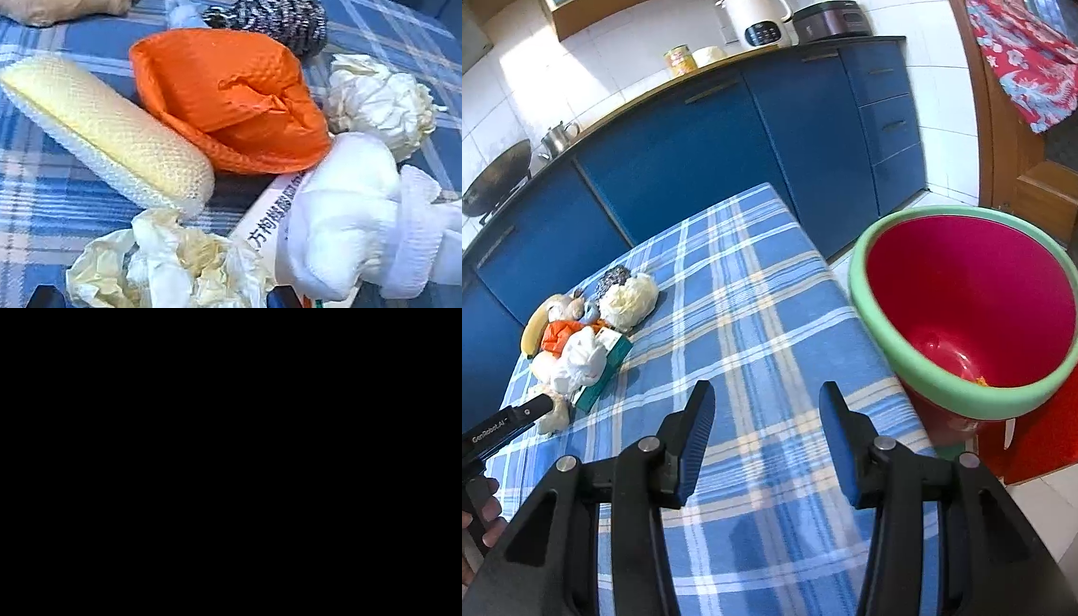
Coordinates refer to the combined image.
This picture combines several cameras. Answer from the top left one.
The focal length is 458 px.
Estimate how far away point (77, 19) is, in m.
0.238
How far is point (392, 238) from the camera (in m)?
0.130
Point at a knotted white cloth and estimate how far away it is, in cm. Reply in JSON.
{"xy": [386, 228], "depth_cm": 13.1}
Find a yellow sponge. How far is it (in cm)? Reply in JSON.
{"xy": [103, 132], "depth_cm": 14.6}
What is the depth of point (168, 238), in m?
0.117
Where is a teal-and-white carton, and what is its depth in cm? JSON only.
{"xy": [269, 220], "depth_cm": 15.6}
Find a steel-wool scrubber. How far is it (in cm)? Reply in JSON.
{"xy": [278, 16], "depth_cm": 23.0}
